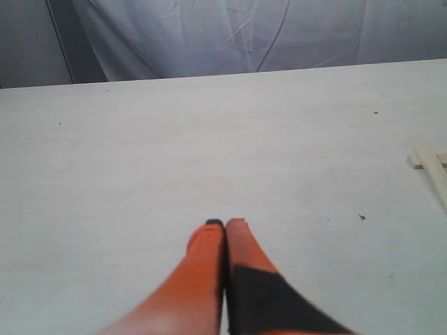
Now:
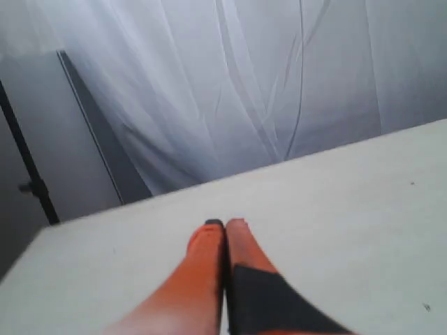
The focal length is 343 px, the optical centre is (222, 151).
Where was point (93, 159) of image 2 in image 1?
[44, 28]
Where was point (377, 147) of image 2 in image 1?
[350, 76]
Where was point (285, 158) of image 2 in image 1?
[257, 70]
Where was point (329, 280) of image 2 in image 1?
[278, 188]
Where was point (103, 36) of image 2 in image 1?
out of view
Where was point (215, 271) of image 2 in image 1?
on the gripper
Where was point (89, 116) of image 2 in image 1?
out of view
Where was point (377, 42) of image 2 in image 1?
out of view
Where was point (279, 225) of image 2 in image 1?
[239, 133]
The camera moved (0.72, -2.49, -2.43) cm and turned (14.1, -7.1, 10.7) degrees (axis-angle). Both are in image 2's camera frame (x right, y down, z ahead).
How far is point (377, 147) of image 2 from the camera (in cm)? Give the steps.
Same point in image 1: (350, 76)
Lens distortion: small
Without the rotation = (350, 76) rotated by (-14.1, 7.1, -10.7) degrees = (387, 133)
Parallax in y = 133 - 147 = -14 px
Pixels from centre = 133 - 151 = -18 px
Depth = (focal length · move down - pixels from centre · move ahead) / parallax = (343 · (-2.49) - (-18) · (-2.43)) / (-14) = (-854.07 - 43.74) / (-14) = -897.81 / (-14) = 64.1 cm
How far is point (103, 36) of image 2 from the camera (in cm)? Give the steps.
Same point in image 1: out of view, so can't triangulate
Depth ≈ 76.4 cm
